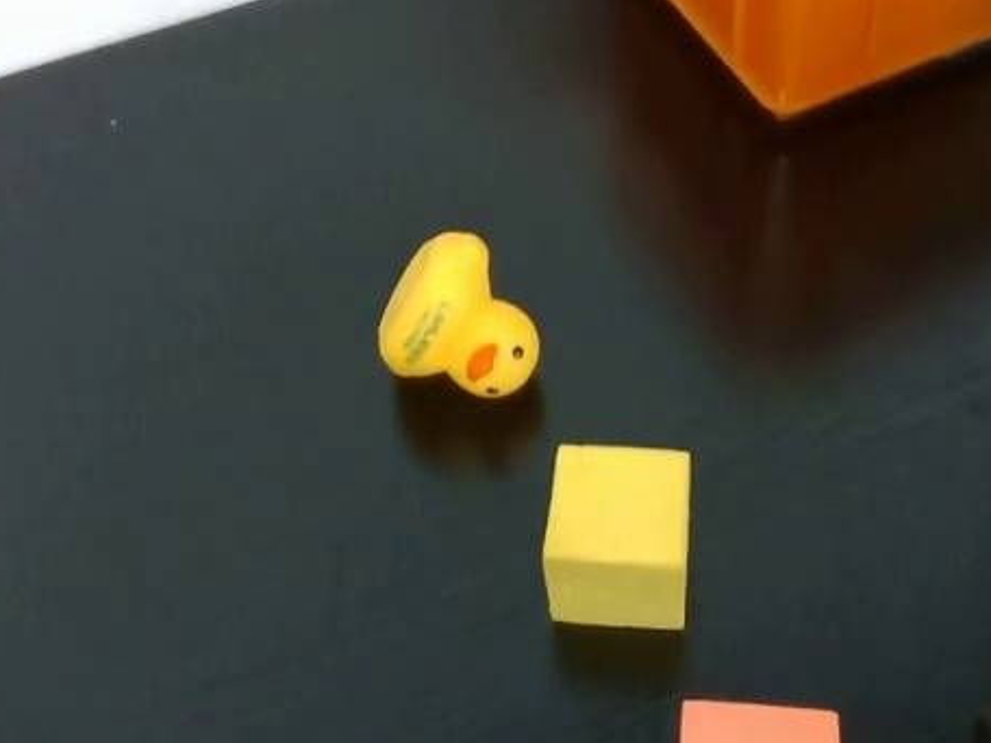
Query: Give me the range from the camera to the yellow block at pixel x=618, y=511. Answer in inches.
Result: about 14 inches
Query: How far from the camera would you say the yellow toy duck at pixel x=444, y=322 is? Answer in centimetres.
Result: about 40 centimetres
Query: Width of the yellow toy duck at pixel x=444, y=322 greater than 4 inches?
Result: no
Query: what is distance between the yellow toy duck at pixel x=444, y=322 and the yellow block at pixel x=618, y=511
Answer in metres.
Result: about 0.09 metres
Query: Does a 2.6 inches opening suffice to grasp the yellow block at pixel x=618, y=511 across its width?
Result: yes
